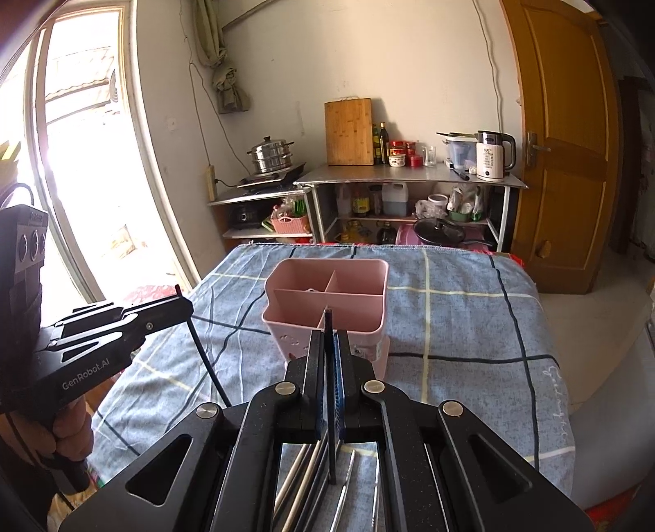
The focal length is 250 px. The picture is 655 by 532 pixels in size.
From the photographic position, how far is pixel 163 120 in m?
1.035

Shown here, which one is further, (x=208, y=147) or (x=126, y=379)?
(x=208, y=147)

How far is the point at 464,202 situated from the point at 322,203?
866 mm

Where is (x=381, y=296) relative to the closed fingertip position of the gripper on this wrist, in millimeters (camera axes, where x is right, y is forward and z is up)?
(63, 154, 12)

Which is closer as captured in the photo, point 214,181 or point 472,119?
point 472,119

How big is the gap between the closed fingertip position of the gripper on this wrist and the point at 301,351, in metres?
0.202

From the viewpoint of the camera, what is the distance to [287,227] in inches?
56.73

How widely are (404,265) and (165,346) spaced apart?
1.754 feet

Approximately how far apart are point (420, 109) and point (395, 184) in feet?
1.726

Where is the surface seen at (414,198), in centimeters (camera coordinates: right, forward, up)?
(56.8, 150.6, 49.4)

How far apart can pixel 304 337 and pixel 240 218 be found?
1.529 m

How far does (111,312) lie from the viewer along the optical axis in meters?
0.133

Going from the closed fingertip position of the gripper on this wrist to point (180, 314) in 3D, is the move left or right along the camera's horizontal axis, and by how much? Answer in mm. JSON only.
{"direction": "left", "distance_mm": 104}

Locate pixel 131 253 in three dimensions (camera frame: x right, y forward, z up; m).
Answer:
(-3.117, 3.156, 0.344)

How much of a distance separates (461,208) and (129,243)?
4470 millimetres

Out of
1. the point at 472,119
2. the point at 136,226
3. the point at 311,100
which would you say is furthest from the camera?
the point at 136,226

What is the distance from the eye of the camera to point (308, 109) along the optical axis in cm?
142.8

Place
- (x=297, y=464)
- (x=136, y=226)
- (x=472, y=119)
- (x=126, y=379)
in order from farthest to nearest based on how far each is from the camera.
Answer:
(x=136, y=226)
(x=472, y=119)
(x=126, y=379)
(x=297, y=464)

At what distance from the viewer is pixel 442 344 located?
341 mm

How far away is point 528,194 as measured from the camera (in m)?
0.958

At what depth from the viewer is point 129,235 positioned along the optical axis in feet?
10.474

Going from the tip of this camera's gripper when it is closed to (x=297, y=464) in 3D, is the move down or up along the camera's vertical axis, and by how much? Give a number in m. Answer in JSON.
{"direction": "down", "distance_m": 0.187}

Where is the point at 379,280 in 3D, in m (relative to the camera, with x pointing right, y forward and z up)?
(0.068, 0.319, -0.008)

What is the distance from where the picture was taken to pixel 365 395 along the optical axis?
7.6cm

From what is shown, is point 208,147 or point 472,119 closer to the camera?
point 472,119

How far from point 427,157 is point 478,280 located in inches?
44.26

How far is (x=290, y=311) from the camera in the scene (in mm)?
334
